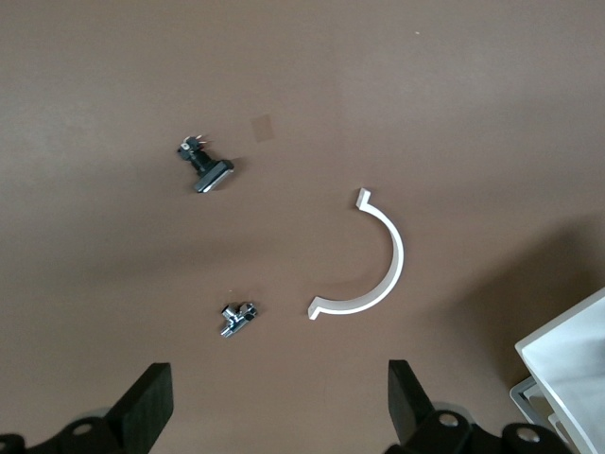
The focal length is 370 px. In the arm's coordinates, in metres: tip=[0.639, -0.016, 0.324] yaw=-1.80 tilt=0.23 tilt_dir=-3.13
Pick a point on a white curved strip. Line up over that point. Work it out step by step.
White curved strip: at (319, 305)
Going straight down, the gripper lands at: (283, 201)
Offset right in the image ≈ 0.047 m
Offset up in the image ≈ -0.147 m
Image right, in the arm's axes = (cos(yaw), sin(yaw)) = (cos(-1.80), sin(-1.80)) = (-0.227, -0.974)
Image up, in the arm's axes = (-sin(yaw), cos(yaw)) = (0.974, -0.227)
Move = offset right × image right + offset up × image up = 0.047 × (-0.227, -0.974) + (-0.147) × (0.974, -0.227) = (-0.154, -0.012) m
New position = tip + move = (0.639, -0.016) + (-0.154, -0.012) = (0.485, -0.028) m
Distance to move = √((-0.154)² + (-0.012)²) = 0.154 m
Lined up to begin with (within 0.02 m)? 0.154 ≥ 0.02, so no
